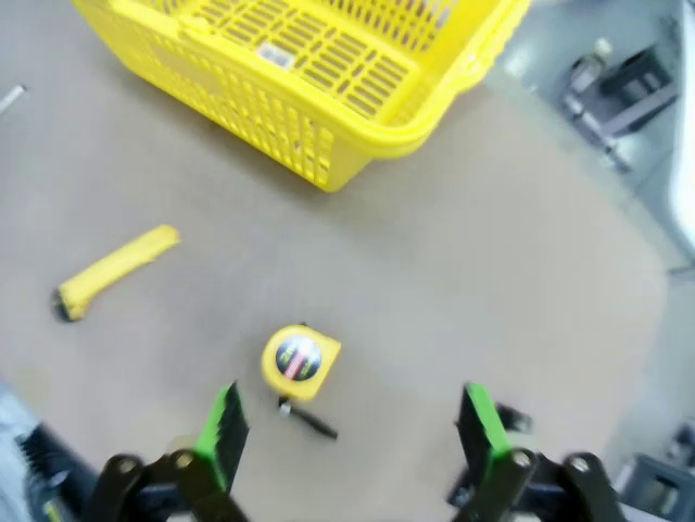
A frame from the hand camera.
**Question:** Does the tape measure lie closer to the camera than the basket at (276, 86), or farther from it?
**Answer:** Farther.

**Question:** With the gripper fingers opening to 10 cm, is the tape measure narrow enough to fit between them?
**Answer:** Yes.

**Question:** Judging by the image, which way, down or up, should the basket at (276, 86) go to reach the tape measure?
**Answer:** Down.

